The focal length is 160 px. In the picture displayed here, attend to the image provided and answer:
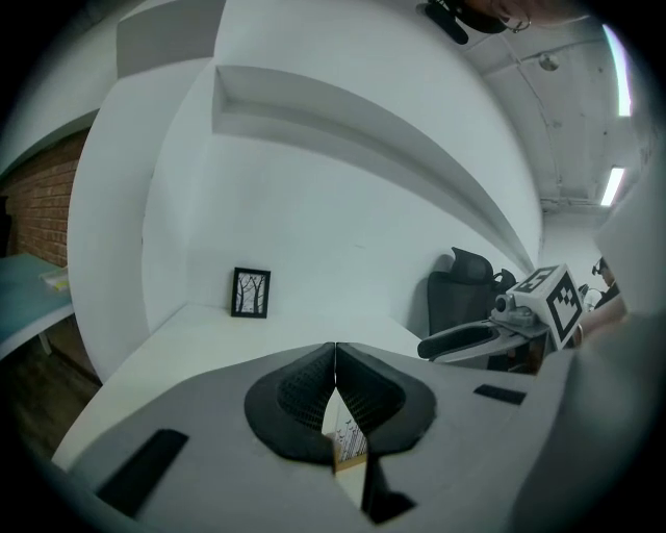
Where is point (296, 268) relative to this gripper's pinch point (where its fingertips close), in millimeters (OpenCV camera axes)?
(-134, -43, 401)

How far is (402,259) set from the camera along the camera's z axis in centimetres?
65.1

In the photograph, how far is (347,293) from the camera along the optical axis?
1.927ft

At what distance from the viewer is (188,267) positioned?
0.391 m

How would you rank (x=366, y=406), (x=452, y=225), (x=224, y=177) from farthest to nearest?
(x=452, y=225)
(x=224, y=177)
(x=366, y=406)

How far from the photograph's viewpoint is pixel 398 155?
1.852 feet

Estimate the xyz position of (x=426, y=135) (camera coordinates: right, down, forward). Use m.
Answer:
(0.326, -0.459, 0.413)

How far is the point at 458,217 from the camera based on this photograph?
29.72 inches

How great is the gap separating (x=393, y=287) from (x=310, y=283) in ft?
1.207

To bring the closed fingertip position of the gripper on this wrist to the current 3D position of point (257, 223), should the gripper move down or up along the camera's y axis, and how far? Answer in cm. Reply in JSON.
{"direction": "up", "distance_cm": 18.3}

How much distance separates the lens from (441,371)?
57 mm

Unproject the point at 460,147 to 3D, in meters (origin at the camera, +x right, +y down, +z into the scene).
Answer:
(0.555, -0.519, 0.477)

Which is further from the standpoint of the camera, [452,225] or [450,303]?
[452,225]

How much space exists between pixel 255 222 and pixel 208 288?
26.5 centimetres

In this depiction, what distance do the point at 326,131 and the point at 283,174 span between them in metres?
0.229

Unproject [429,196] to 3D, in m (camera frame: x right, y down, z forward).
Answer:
(0.460, -0.333, 0.654)

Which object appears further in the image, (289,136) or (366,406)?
(289,136)

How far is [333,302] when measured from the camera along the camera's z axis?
22.67 inches

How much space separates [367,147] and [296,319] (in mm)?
694

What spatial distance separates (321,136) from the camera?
45.7cm

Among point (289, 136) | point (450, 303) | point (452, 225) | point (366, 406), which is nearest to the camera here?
point (366, 406)

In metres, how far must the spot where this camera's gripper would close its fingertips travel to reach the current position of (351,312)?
0.521

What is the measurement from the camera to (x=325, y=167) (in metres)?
0.484

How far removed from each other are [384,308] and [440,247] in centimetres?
44.8

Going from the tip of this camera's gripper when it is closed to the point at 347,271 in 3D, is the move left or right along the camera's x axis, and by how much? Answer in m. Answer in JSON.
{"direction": "right", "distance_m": 0.040}

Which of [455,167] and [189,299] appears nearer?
[189,299]

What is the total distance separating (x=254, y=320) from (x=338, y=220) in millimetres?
429
